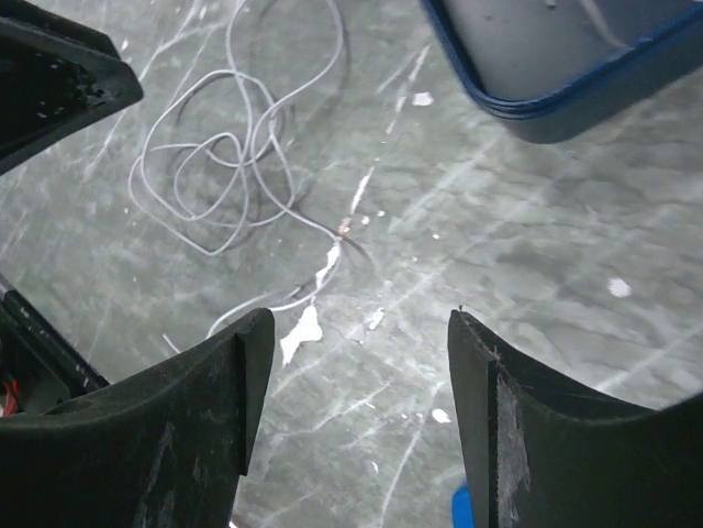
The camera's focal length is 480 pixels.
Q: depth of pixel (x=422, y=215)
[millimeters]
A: Around 212 mm.
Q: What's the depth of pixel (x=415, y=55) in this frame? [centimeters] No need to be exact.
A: About 21 cm.
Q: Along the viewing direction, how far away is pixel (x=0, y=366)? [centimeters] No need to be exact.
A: Maybe 38 cm.
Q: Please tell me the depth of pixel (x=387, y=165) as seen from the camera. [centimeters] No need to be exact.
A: 22 cm from the camera.
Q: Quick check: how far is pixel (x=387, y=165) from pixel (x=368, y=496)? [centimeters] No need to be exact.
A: They're about 16 cm apart.
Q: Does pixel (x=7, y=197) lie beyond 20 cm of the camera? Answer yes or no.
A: Yes
